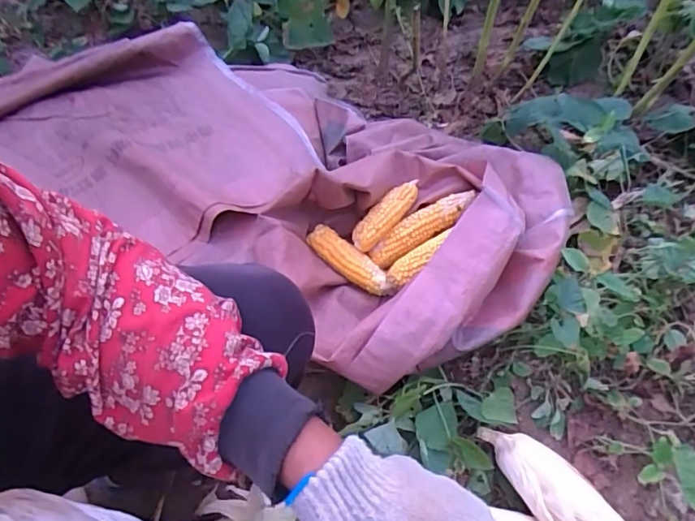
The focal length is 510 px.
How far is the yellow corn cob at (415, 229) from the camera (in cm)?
79.3
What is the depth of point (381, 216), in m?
0.781
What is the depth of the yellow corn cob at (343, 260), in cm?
77.6
